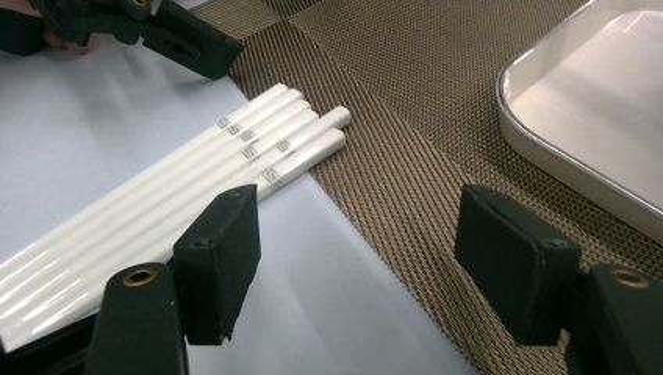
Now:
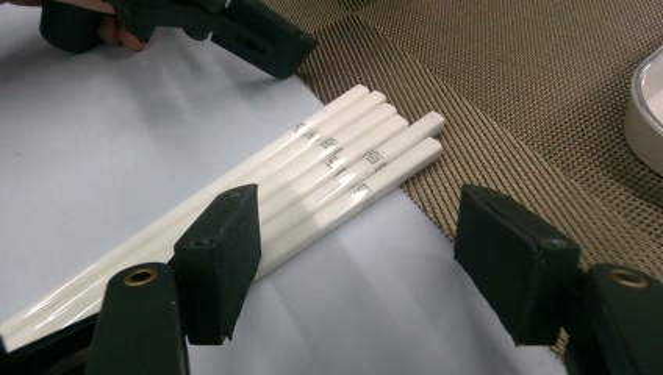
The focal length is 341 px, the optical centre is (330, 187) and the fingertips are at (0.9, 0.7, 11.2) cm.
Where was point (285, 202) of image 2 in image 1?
[203, 187]
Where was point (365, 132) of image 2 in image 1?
[279, 124]
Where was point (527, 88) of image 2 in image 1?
[428, 84]
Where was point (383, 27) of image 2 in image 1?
[310, 31]
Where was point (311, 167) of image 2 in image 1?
[230, 157]
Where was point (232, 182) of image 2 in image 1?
[159, 171]
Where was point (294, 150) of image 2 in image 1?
[217, 142]
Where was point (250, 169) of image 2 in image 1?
[177, 159]
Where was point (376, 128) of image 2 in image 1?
[289, 122]
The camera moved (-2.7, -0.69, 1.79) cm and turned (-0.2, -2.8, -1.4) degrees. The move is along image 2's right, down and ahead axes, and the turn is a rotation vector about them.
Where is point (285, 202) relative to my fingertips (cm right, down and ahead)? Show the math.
Match in image 1: (203, 187)
Lens distortion: small
Corrected for the turn = (203, 187) rotated by (0.2, 2.8, 1.4) degrees = (222, 183)
Disparity in x = 222 - 285 = -63 px
Pixels from centre = 222 - 330 = -108 px
Depth = (focal length * move right - pixels from centre * move ahead) / disparity = (341 * (-2.7) - (-108) * 1.79) / (-63) = (-920.7 - (-193.32)) / (-63) = -727.38 / (-63) = 11.5 cm
Right of the camera = (x - centre x) * depth / focal length = (285 - 330) * 11.5 / 341 = -1.5 cm
Down from the camera = (y - centre y) * depth / focal length = (202 - 187) * 11.5 / 341 = 0.5 cm
From the fingertips = (right, down, depth) - fingertips = (-1.5, 0.5, 11.5) - (0.9, 0.7, 11.2) = (-2.4, -0.2, 0.3) cm
Between the fingers? maybe
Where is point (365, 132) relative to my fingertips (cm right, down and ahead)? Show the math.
Match in image 1: (279, 124)
Lens distortion: small
Corrected for the turn = (279, 124) rotated by (0.2, 2.8, 1.4) degrees = (297, 122)
Disparity in x = 297 - 365 = -68 px
Pixels from centre = 297 - 330 = -33 px
Depth = (focal length * move right - pixels from centre * move ahead) / disparity = (341 * (-2.7) - (-33) * 1.79) / (-68) = (-920.7 - (-59.07)) / (-68) = -861.63 / (-68) = 12.7 cm
Right of the camera = (x - centre x) * depth / focal length = (365 - 330) * 12.7 / 341 = 1.3 cm
Down from the camera = (y - centre y) * depth / focal length = (132 - 187) * 12.7 / 341 = -2.0 cm
From the fingertips = (right, down, depth) - fingertips = (1.3, -2.0, 12.7) - (0.9, 0.7, 11.2) = (0.4, -2.7, 1.5) cm
Between the fingers? no
